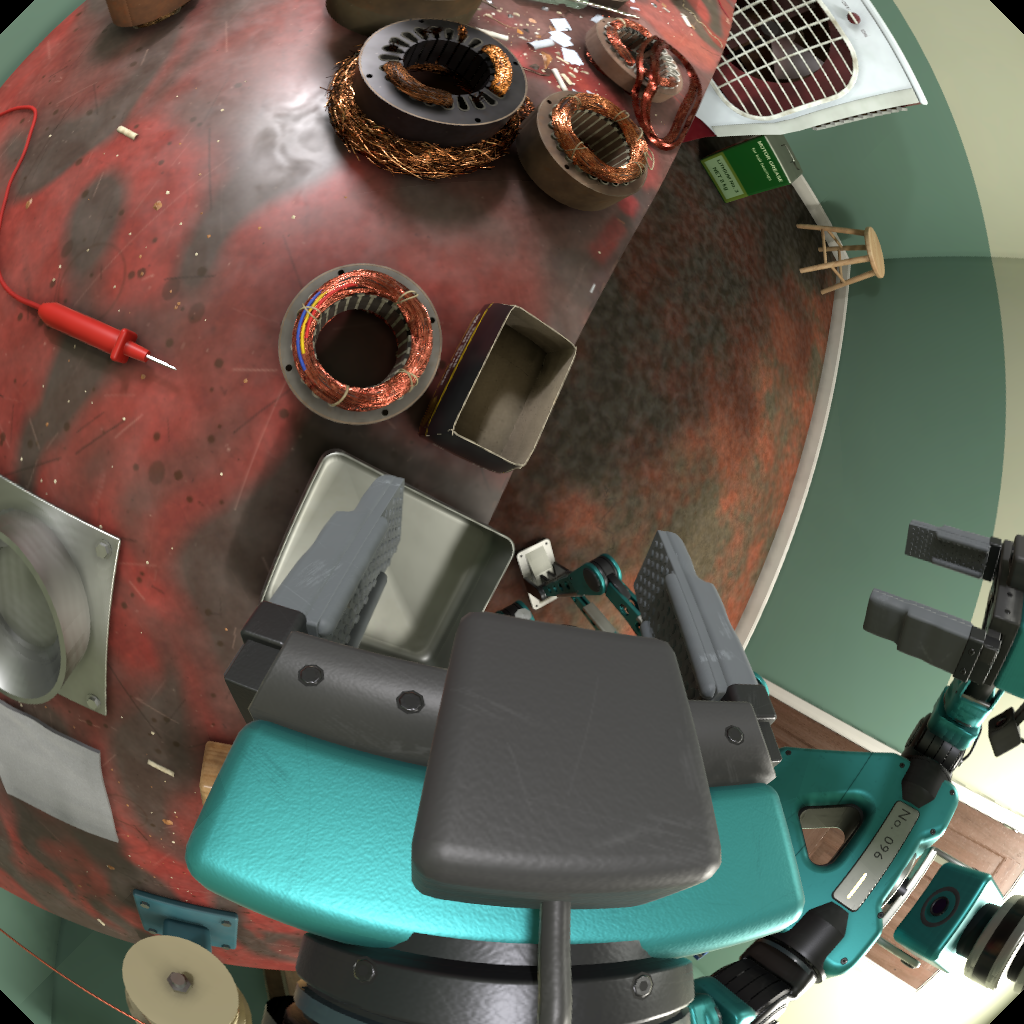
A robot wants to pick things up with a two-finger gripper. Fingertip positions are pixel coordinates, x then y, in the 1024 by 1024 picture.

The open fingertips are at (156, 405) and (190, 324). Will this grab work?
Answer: No

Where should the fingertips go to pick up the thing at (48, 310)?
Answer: [[93, 363], [115, 310]]

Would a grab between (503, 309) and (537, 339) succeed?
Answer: No

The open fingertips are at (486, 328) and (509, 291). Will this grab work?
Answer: No

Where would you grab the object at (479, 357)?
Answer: [[461, 467], [475, 438]]

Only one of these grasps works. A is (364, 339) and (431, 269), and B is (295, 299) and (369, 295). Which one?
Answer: A

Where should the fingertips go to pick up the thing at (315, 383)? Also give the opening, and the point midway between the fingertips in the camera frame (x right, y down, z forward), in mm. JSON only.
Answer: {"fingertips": [[310, 271], [356, 323]], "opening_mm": 47, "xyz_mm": [-110, -133, 221]}

